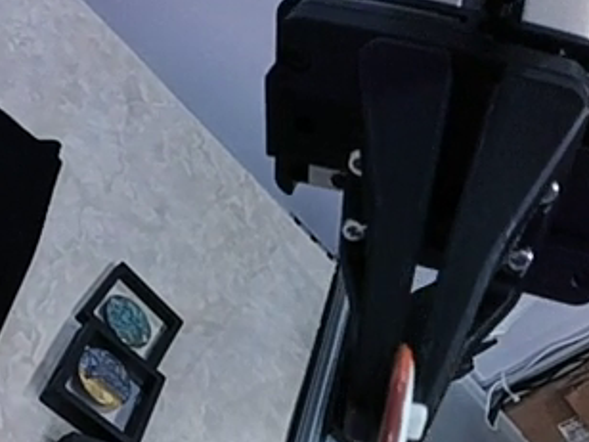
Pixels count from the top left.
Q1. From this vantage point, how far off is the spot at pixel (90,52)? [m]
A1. The depth is 0.646 metres.

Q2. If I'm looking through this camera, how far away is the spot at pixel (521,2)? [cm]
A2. The depth is 14.3 centimetres.

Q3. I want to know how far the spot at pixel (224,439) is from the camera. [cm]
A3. Depth: 49.1 centimetres.

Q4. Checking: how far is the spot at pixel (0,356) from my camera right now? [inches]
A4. 15.2 inches.

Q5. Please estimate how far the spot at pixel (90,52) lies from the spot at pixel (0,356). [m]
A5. Estimated: 0.363 metres.

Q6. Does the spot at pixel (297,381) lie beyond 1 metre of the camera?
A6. nope

